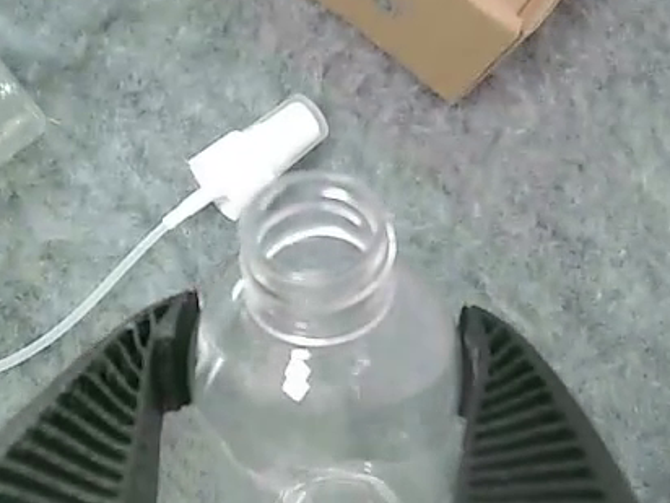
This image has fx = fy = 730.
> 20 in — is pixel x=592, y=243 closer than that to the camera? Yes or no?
yes
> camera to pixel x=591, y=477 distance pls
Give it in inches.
3.7
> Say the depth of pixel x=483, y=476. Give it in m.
0.094
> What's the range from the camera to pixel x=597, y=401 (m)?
0.257
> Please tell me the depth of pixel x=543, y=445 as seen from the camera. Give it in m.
0.099
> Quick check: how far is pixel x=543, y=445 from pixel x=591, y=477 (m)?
0.008
